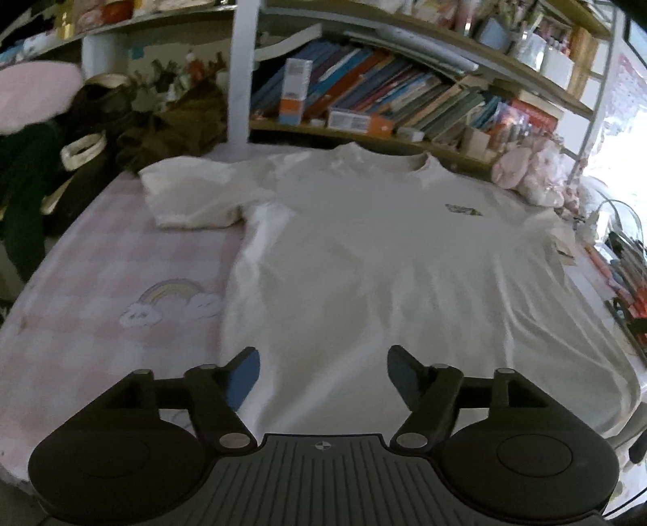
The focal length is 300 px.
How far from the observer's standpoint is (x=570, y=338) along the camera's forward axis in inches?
10.43

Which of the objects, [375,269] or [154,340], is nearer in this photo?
[154,340]

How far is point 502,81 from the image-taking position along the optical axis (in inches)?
23.70

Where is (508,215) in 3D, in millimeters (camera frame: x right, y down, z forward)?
(359, -127, 501)

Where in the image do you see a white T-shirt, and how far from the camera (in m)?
(364, 263), 0.306 m

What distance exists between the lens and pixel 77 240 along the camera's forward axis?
0.865ft

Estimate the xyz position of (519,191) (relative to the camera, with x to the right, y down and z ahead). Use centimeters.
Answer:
(49.1, -22.2, 62.3)

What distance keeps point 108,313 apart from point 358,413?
8.44 inches

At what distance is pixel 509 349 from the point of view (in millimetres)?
246

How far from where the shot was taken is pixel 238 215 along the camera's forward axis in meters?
0.33

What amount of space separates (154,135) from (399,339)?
1.405ft

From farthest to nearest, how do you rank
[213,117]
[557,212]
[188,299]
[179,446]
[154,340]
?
[557,212], [213,117], [188,299], [154,340], [179,446]

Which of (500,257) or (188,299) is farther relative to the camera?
(500,257)

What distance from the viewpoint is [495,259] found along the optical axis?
0.36 meters

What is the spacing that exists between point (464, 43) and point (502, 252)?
1.502 feet

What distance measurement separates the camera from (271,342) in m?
0.22

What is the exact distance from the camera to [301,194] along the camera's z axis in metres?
0.40

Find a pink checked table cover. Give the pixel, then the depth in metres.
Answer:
(101, 291), 0.223 metres

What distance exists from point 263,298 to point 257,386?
0.08 meters
